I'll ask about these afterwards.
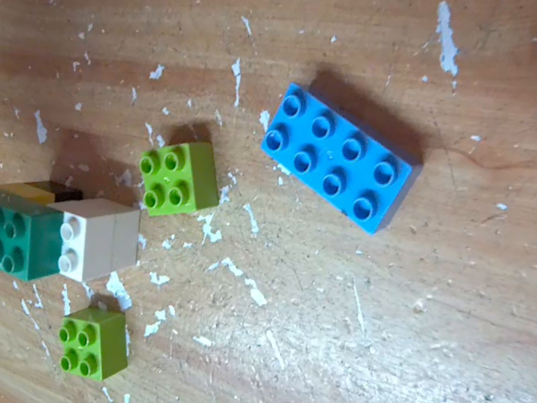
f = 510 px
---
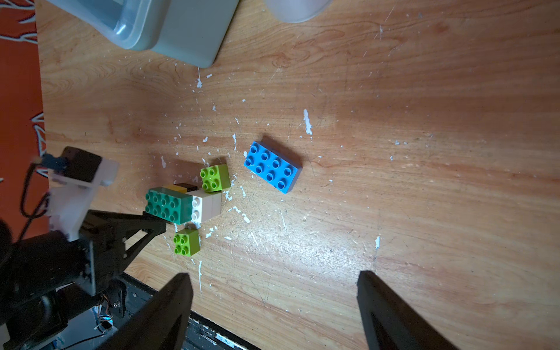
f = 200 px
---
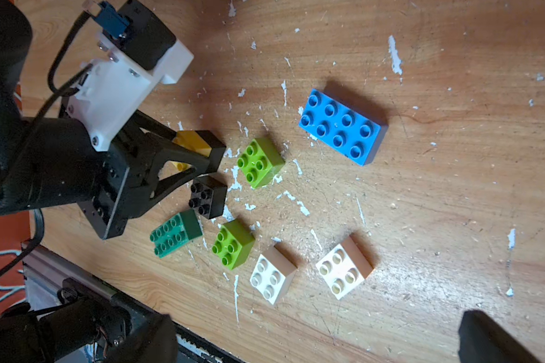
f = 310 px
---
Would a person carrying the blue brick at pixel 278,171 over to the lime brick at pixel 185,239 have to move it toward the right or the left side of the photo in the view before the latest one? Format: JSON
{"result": "left"}
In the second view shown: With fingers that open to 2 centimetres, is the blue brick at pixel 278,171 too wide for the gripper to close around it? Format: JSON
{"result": true}
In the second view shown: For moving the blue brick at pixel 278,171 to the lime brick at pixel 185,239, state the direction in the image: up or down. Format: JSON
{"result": "down"}
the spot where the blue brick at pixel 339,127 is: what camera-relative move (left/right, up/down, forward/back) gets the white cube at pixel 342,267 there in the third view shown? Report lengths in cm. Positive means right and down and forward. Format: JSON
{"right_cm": 0, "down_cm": -10, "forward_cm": -1}
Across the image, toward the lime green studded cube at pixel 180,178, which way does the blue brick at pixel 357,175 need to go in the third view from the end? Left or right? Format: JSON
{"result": "left"}
